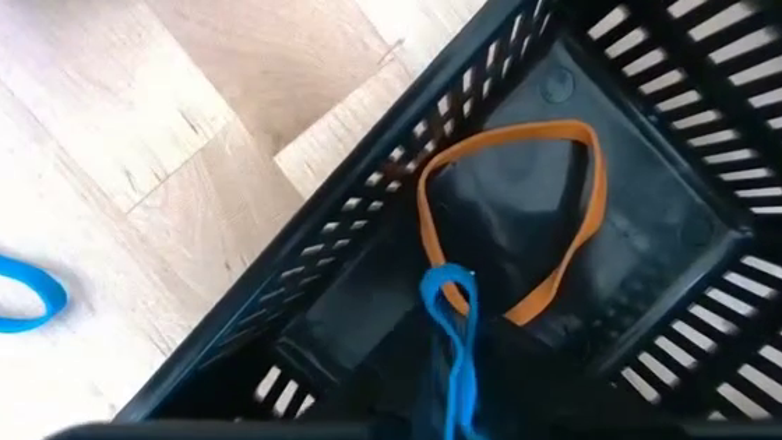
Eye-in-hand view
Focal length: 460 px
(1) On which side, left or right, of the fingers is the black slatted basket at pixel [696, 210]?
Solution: right
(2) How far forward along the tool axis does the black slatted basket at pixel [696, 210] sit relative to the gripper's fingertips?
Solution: approx. 3.6 cm
